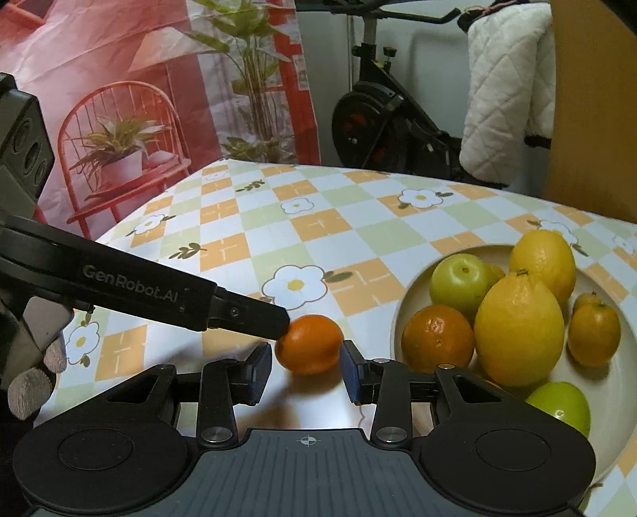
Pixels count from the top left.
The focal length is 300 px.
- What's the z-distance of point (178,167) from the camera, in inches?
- Approximately 33.7 in
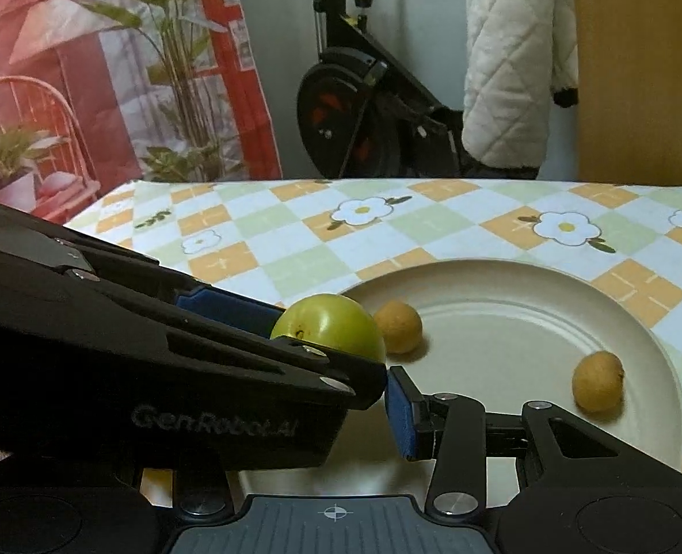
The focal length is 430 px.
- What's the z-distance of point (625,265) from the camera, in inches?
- Approximately 9.8 in
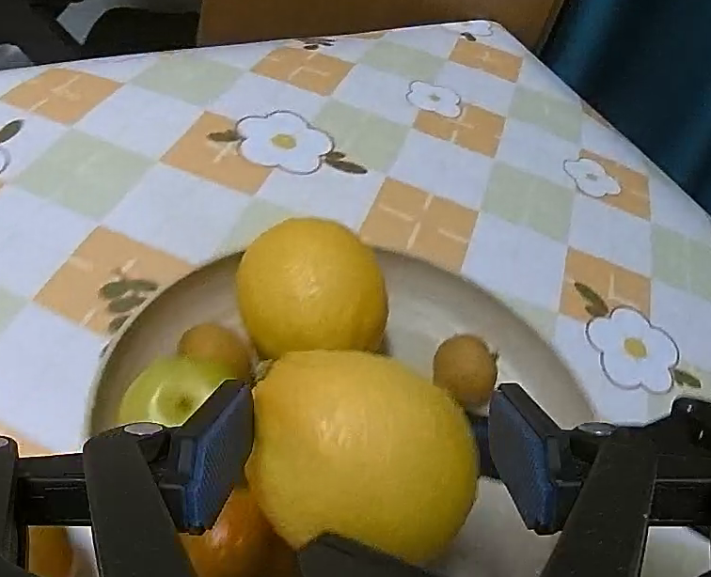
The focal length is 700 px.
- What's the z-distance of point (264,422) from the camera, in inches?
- Approximately 6.3 in
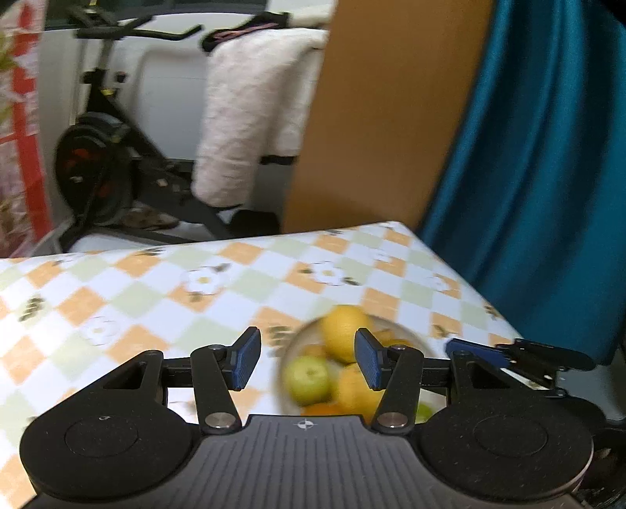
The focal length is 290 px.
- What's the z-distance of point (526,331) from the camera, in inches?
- Approximately 18.1 in
